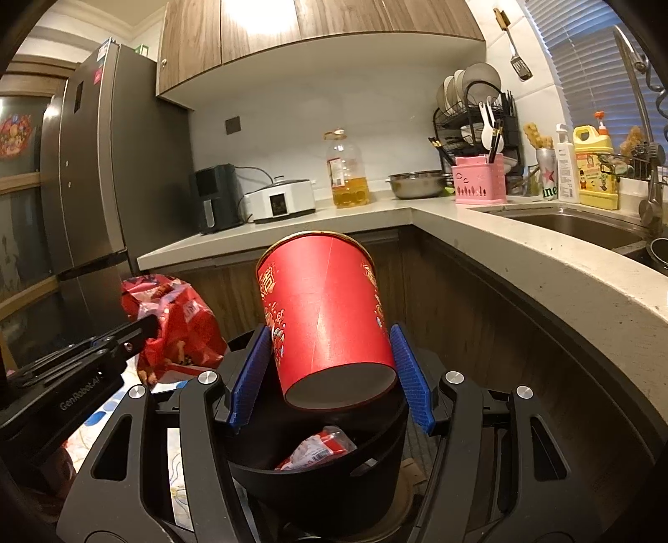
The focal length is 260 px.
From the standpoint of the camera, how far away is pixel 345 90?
1.07m

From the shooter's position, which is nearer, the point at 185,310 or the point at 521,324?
the point at 185,310

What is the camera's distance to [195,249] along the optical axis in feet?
2.46

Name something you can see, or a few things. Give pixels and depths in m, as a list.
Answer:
- kitchen counter [543, 267]: 0.169 m
- red paper cup [326, 309]: 0.110 m

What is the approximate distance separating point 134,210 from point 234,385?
1042 millimetres

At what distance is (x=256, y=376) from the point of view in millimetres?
90

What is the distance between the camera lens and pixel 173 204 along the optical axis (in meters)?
1.03

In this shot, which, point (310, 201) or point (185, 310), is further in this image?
point (310, 201)

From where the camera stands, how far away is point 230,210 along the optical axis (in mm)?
1067

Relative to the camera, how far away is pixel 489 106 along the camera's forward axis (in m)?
0.65

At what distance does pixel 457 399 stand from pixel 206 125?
1.55 m

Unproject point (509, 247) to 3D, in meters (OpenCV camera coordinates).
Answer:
(0.192, -0.020, 0.224)

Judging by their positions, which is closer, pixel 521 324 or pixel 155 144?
pixel 521 324

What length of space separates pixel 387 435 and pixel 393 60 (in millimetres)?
1436

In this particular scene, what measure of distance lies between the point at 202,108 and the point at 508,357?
5.412ft

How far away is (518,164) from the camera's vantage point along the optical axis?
751 millimetres

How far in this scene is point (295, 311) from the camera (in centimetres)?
11.2

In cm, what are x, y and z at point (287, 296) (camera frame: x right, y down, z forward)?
(-2.1, 1.5, 12.0)
